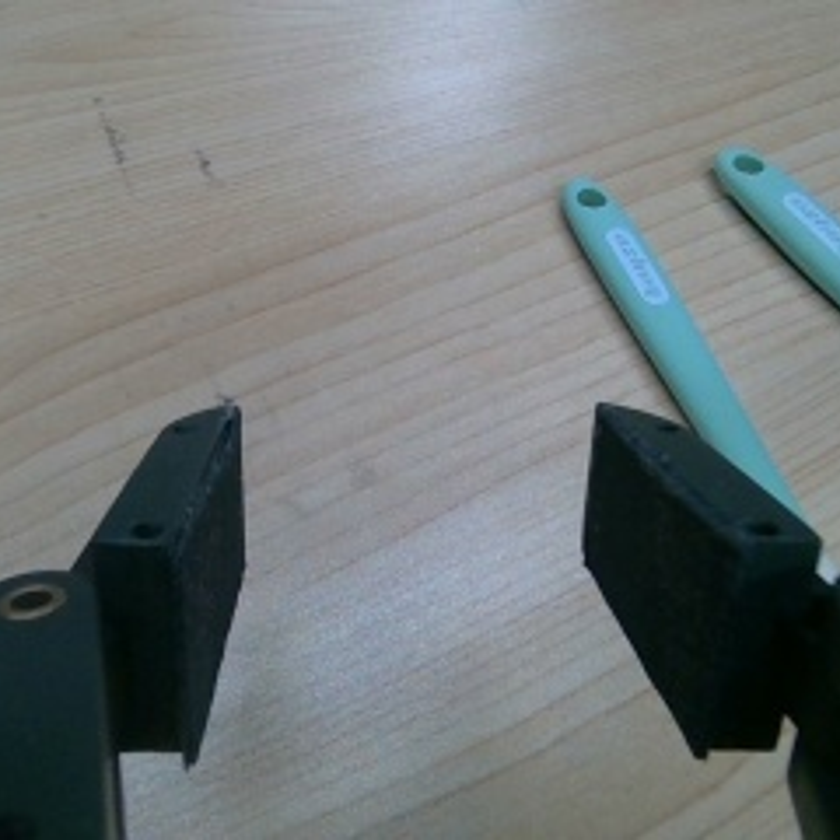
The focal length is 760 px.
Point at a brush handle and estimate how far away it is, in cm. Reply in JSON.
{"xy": [663, 330], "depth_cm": 17.4}
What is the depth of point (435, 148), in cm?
21.3
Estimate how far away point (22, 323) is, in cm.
18.0
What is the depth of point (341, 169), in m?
0.208
